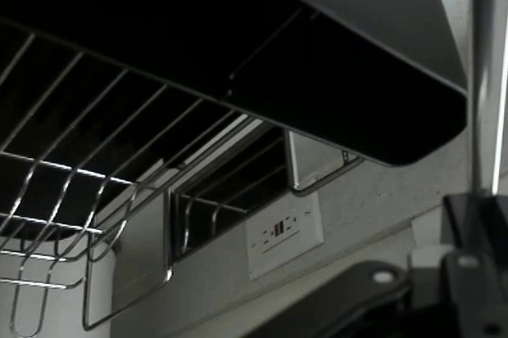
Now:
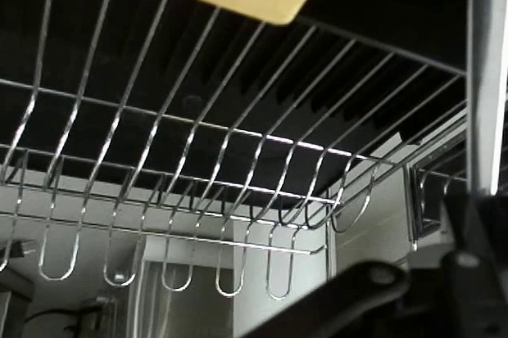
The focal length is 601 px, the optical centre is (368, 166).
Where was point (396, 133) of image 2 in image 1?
[159, 157]
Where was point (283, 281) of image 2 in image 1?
[33, 318]
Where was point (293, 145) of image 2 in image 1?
[35, 163]
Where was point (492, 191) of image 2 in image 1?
on the gripper
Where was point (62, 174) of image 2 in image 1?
out of view
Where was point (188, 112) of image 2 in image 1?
out of view
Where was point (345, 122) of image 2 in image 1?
[92, 140]
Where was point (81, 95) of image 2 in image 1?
out of view
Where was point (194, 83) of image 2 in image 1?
out of view
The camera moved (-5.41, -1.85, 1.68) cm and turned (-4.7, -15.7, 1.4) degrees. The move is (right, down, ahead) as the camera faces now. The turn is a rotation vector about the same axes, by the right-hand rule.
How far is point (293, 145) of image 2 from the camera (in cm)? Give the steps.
Same point in image 1: (35, 163)
Lens distortion: small
Corrected for the turn = (35, 163) rotated by (4.7, 15.7, -1.4) degrees = (225, 122)
Shift in x = 225 - 293 = -68 px
Pixels from centre = 225 - 368 = -143 px
Depth = (focal length · move right - pixels from centre · move ahead) / shift = (601 · (-5.41) - (-143) · 1.68) / (-68) = (-3251.41 - (-240.24)) / (-68) = -3011.17 / (-68) = 44.3 cm
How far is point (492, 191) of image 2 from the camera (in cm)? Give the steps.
Same point in image 1: it moves with the camera, so can't triangulate
Depth by eye ≈ 16.5 cm
